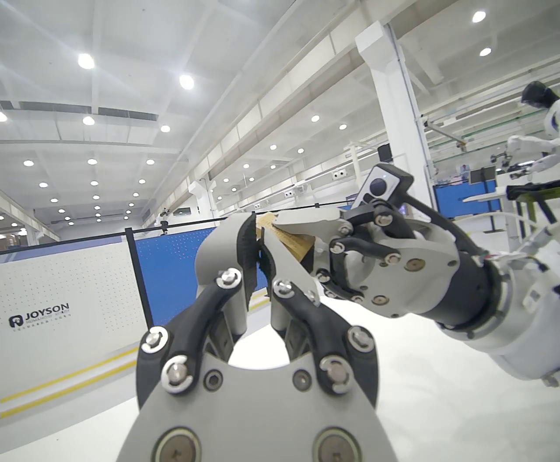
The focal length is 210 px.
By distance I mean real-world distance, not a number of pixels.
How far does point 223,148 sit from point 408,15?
178.20 inches

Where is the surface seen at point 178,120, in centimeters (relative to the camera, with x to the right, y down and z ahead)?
(-201.8, -264.7, 481.6)

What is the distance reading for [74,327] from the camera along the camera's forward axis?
1574 millimetres

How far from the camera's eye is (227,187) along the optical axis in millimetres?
7041

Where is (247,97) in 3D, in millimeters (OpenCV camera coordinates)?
(-397, -3114, 4707)

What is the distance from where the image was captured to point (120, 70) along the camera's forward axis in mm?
3236

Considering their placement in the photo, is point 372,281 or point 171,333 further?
point 372,281

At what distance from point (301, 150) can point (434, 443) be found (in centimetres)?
696.0

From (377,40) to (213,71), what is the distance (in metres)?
2.84

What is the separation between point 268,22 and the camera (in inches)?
126.01

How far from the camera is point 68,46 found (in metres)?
2.50

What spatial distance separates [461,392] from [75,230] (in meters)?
8.56

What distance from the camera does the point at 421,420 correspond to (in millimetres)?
223

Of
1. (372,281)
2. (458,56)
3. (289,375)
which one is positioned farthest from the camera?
(458,56)

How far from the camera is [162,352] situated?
0.07 metres

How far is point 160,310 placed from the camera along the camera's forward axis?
169.6 centimetres

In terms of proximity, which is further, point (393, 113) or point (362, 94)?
point (362, 94)

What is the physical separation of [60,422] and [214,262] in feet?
6.67

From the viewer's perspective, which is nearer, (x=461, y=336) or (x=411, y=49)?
(x=461, y=336)

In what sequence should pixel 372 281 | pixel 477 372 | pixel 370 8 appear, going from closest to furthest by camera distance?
pixel 372 281
pixel 477 372
pixel 370 8

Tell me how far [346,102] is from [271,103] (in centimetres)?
191.7

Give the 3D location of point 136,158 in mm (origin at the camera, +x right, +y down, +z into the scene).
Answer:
(-3467, -2025, 5547)

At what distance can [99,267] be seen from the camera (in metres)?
1.67
